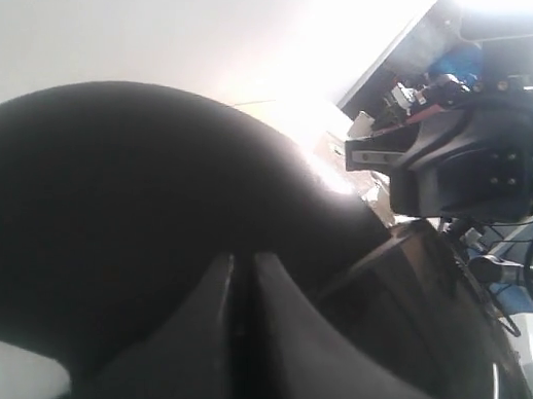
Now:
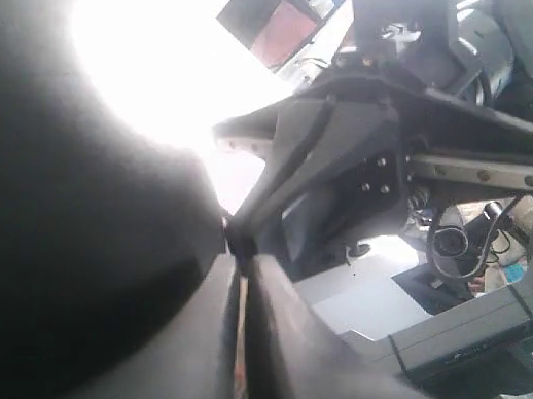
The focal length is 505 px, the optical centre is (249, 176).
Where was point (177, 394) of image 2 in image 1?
on the gripper
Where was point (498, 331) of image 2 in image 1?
out of view
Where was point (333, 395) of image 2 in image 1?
on the gripper
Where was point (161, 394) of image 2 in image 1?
on the gripper
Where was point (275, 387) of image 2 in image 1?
on the gripper
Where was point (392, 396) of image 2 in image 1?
on the gripper
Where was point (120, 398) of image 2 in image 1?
on the gripper
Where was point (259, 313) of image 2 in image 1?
on the gripper
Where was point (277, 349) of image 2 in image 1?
on the gripper
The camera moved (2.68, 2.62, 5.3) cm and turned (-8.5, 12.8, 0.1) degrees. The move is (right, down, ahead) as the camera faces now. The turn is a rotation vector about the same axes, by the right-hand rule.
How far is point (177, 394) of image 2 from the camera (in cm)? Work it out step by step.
Same point in image 1: it moves with the camera, so can't triangulate
Depth by eye: about 6.0 cm
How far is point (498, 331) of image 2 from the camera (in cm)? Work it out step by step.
Same point in image 1: out of view, so can't triangulate
Depth by eye: about 38.9 cm
